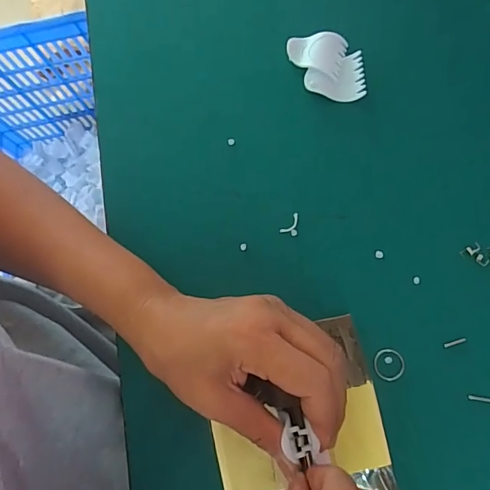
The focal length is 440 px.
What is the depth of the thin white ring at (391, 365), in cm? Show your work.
Edges: (389, 348), (389, 382)
True size ≈ 2.3 cm
Size in the image = 382 - 348 = 34 px
Distance from the camera = focal length * true size / size in the image = 440 * 2.3 / 34 = 29.8 cm
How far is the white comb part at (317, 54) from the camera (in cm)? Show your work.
Edges: (286, 46), (348, 46)
True size ≈ 5.0 cm
Size in the image = 348 - 286 = 62 px
Distance from the camera = focal length * true size / size in the image = 440 * 5.0 / 62 = 35.5 cm
